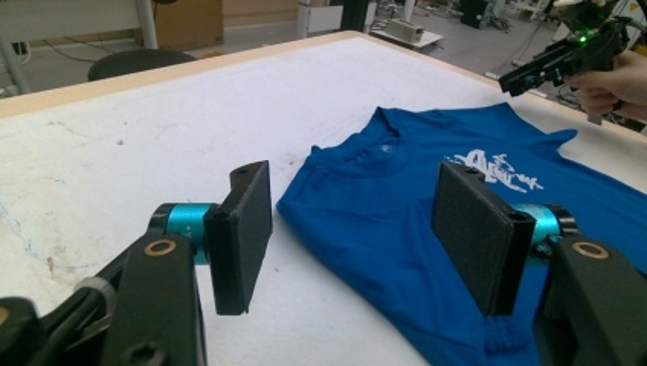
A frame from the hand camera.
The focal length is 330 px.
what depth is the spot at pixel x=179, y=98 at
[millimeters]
367 millimeters.
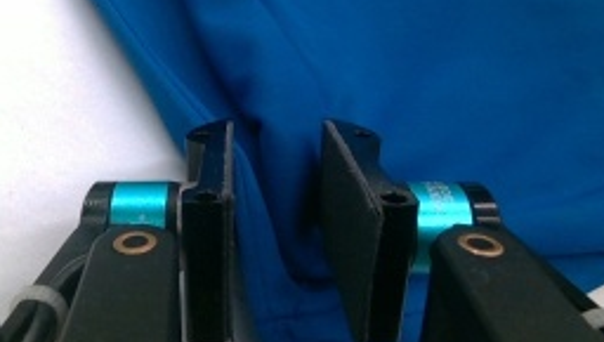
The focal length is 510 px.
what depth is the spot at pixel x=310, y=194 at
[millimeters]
117 millimeters.
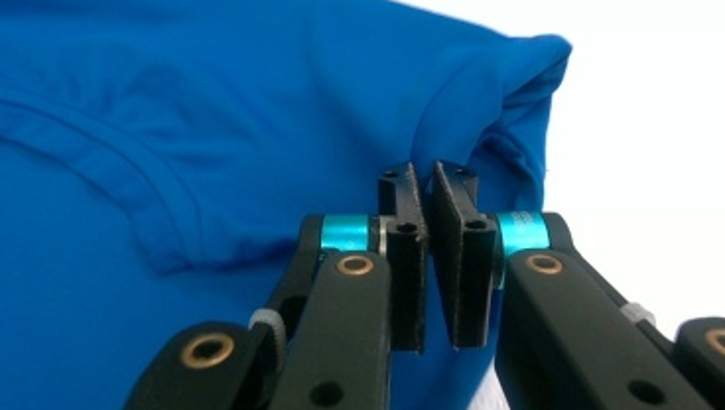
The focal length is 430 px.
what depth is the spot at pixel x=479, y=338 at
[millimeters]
89 millimeters.
